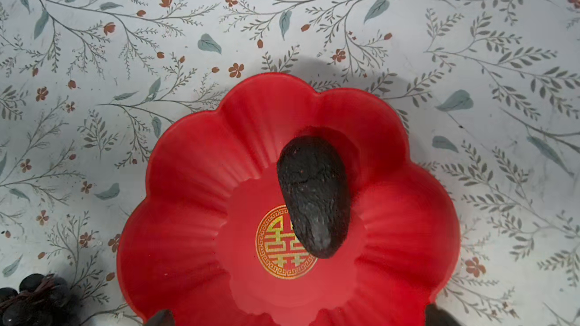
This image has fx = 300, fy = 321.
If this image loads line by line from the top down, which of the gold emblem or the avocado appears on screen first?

the avocado

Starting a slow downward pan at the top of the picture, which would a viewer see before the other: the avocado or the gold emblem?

the avocado

